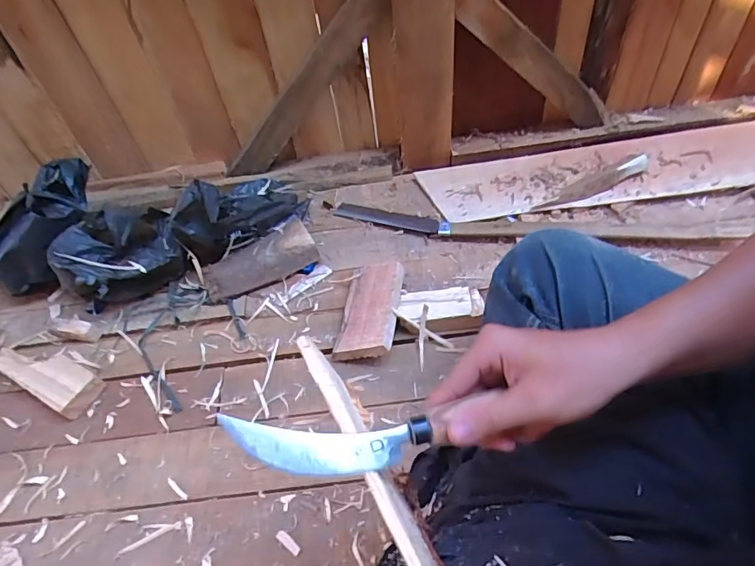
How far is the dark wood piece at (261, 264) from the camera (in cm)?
76.5
